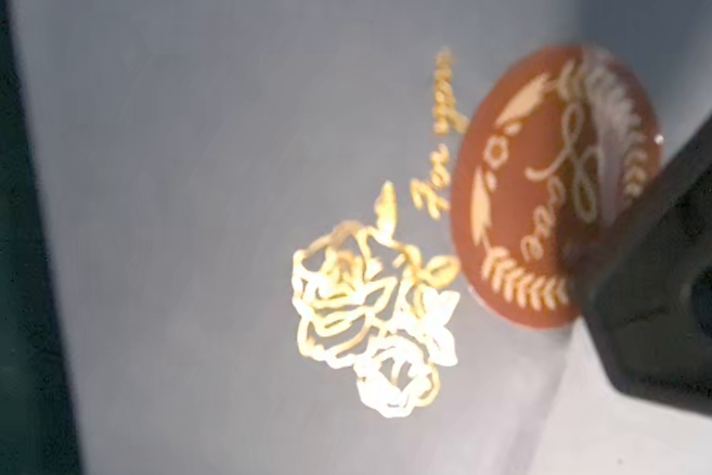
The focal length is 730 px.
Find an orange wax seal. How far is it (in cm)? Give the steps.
Location: (559, 156)
Endpoints: (479, 299), (612, 54)
Apparent span = sqrt((612 - 479)^2 + (299 - 54)^2) = 279 px
True span ≈ 3.0 cm
Depth = focal length * true span / apparent span = 730 * 3.0 / 279 = 7.8 cm
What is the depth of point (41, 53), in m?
0.056
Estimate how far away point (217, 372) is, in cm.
7.0
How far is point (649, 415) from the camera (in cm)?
10.3
